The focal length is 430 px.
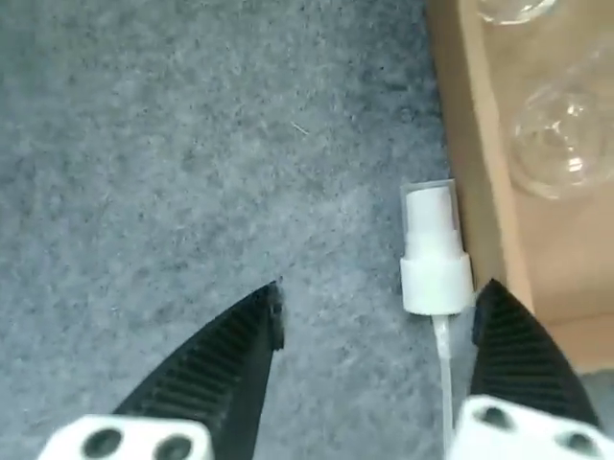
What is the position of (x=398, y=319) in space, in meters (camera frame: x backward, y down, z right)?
(-0.154, 0.032, 0.033)

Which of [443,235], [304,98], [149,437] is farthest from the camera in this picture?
[304,98]

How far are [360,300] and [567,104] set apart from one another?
96 millimetres

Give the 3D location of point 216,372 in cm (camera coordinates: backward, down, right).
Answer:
(-9.3, 3.1, -1.9)

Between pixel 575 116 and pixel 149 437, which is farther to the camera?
pixel 575 116

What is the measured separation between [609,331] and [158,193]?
15.7cm

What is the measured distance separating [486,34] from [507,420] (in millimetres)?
125

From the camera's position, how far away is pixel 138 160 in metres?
0.162

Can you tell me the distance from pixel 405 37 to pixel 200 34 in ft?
0.241

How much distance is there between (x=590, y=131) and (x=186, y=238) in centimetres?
14.5

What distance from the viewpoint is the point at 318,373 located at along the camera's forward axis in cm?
15.8

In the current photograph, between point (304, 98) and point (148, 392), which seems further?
point (304, 98)

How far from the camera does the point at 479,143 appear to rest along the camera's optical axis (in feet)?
0.369

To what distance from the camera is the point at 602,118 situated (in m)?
0.144

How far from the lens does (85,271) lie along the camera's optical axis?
16.6 cm

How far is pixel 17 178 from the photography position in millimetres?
167

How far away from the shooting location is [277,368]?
15.9 centimetres

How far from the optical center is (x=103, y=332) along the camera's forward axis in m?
0.166

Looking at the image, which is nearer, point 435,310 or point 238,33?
point 435,310

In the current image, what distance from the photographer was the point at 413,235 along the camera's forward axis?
139 mm

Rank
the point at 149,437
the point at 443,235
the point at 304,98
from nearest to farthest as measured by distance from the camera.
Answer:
the point at 149,437 → the point at 443,235 → the point at 304,98

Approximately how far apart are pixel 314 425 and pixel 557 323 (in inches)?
3.63

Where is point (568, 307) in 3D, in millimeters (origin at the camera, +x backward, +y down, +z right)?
(-148, 27, 89)
